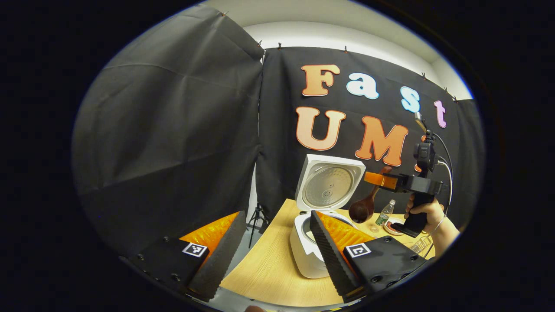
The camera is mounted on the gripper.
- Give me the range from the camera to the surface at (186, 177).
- 49.7 cm
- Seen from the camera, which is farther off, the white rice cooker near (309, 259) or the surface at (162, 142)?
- The surface at (162, 142)
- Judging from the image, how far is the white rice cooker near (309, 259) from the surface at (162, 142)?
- 61.9 cm
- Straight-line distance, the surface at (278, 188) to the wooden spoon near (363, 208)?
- 85.7 cm
